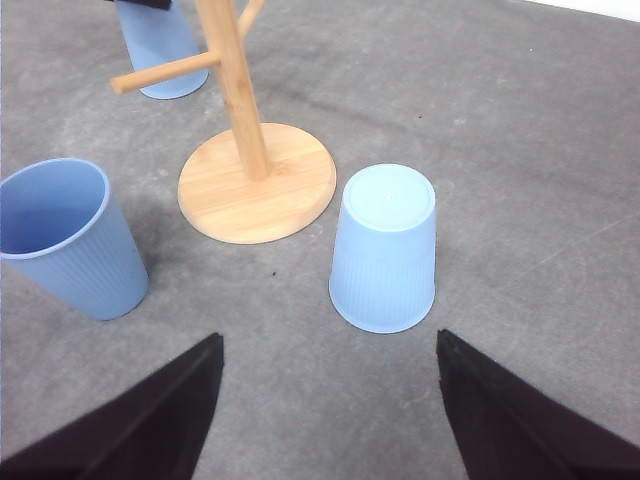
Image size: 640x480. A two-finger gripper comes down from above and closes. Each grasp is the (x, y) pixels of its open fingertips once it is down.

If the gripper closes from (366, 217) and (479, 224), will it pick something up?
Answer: No

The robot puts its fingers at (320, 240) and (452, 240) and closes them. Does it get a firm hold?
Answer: Yes

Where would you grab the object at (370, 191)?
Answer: [[322, 231], [450, 242]]

